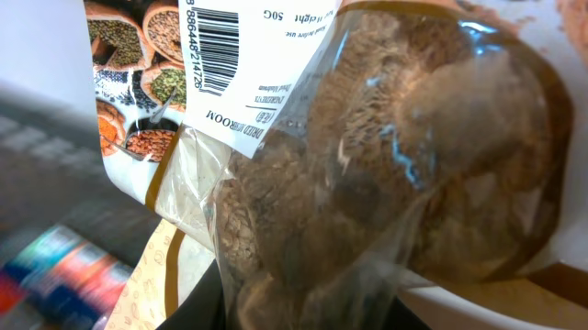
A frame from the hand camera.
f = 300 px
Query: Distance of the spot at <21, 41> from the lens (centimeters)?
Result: Approximately 43.3 centimeters.
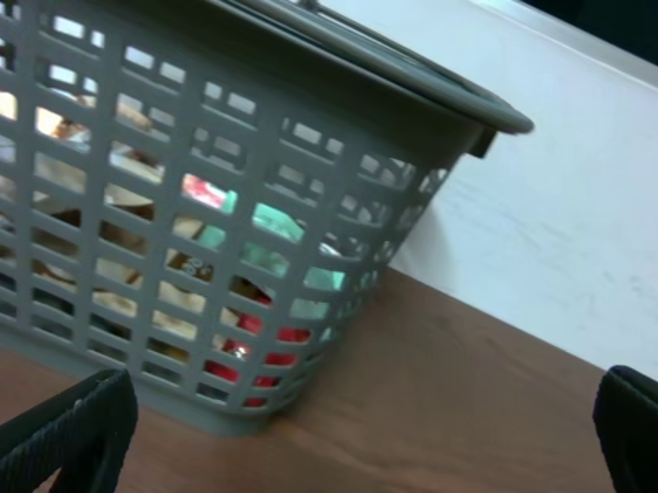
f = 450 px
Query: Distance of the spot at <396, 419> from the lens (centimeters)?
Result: Approximately 39.5 centimeters.
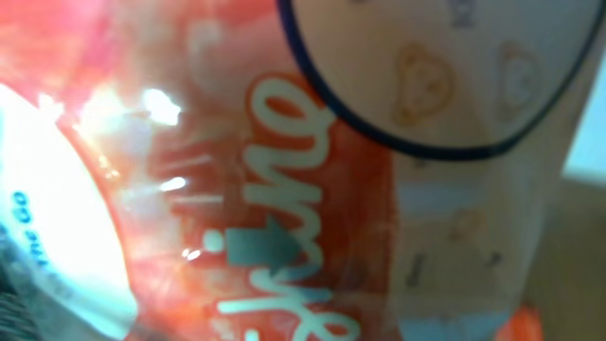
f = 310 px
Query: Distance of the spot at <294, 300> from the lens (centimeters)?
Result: Approximately 5.7 centimeters.
